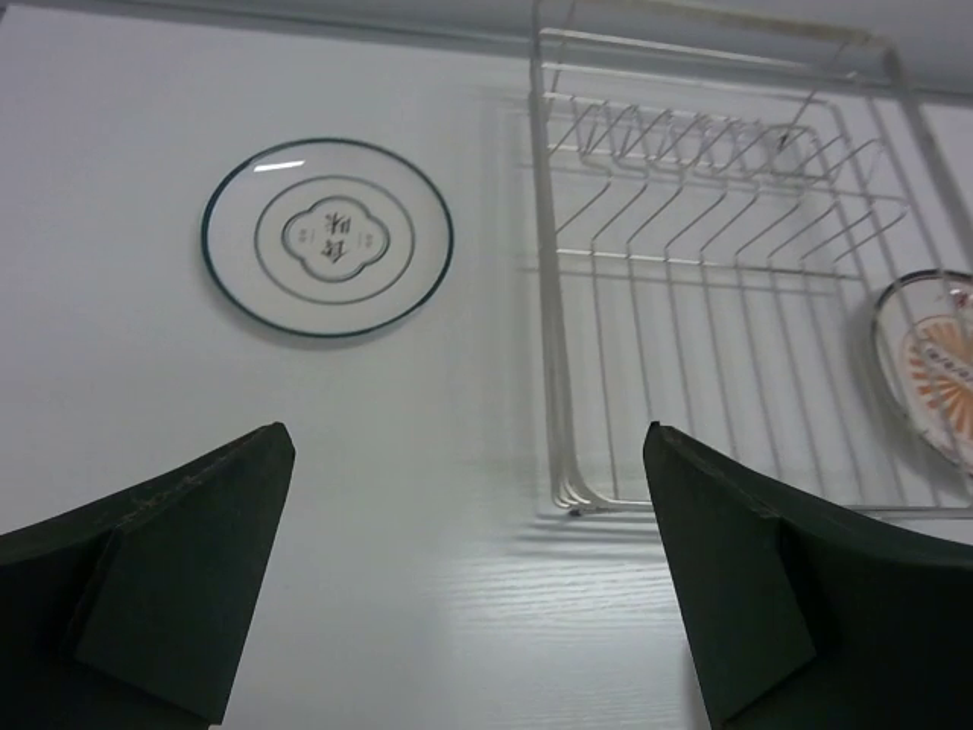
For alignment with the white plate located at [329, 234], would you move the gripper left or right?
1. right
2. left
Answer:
2
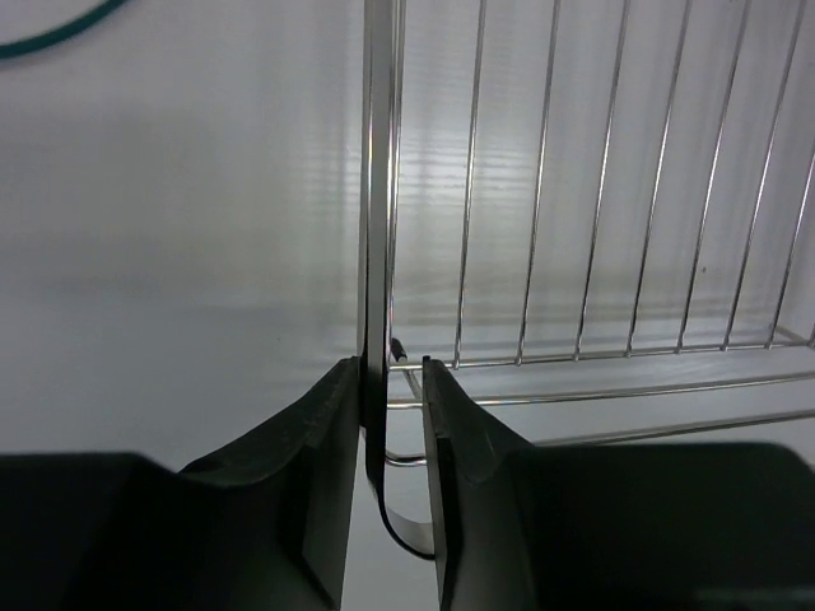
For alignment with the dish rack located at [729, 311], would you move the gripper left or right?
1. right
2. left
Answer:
1
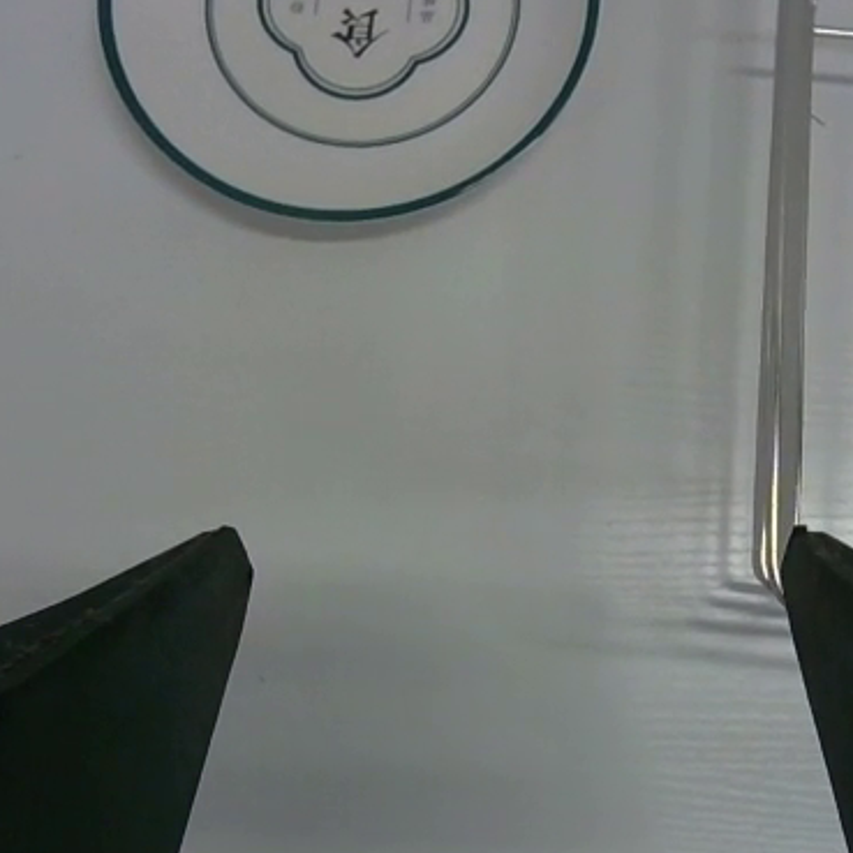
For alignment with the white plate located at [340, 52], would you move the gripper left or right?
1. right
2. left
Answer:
2
